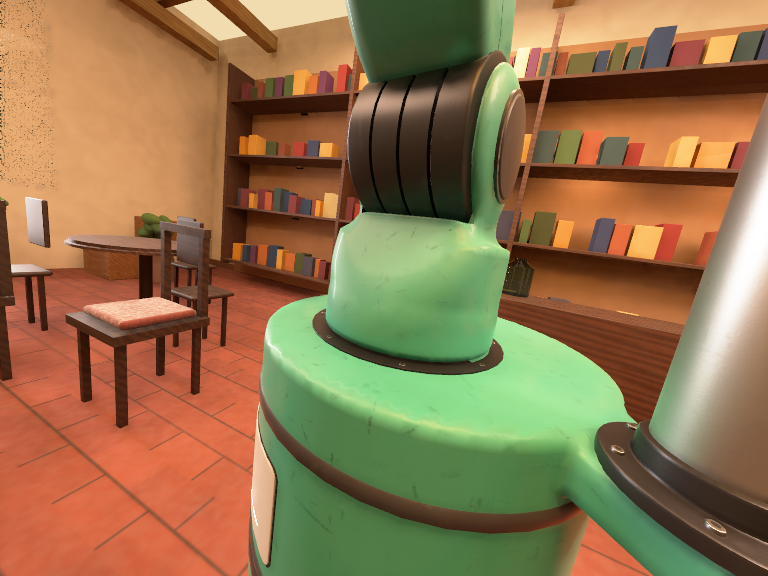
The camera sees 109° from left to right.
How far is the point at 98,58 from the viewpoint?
3.945 metres

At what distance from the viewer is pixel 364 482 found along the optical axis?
0.157 metres

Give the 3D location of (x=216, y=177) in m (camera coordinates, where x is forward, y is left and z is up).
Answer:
(5.756, 3.520, 2.322)

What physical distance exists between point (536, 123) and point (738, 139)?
175.6 centimetres

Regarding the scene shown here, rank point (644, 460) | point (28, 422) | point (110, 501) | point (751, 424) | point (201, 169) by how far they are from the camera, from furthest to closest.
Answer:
1. point (201, 169)
2. point (28, 422)
3. point (110, 501)
4. point (644, 460)
5. point (751, 424)

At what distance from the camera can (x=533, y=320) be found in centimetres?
208.0

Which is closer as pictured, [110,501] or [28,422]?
[110,501]

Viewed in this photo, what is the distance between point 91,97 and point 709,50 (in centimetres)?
717.5

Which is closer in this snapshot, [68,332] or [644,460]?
[644,460]

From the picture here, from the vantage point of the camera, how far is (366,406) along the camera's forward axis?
0.501ft

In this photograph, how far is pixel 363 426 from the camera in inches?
6.00

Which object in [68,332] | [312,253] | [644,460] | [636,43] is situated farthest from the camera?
[312,253]

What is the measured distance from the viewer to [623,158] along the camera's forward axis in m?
2.555

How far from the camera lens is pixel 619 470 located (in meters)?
0.129

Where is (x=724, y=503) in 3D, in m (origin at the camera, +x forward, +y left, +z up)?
(0.107, -0.134, -0.084)

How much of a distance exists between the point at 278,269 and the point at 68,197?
10.048 feet

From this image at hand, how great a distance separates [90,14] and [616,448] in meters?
6.771

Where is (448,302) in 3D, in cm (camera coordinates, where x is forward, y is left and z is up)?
(20.5, -4.8, -1.1)

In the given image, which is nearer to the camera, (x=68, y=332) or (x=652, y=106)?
(x=68, y=332)

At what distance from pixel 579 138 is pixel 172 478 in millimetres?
3938

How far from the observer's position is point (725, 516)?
0.352 feet

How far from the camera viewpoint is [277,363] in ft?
0.642

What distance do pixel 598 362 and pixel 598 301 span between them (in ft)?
4.750
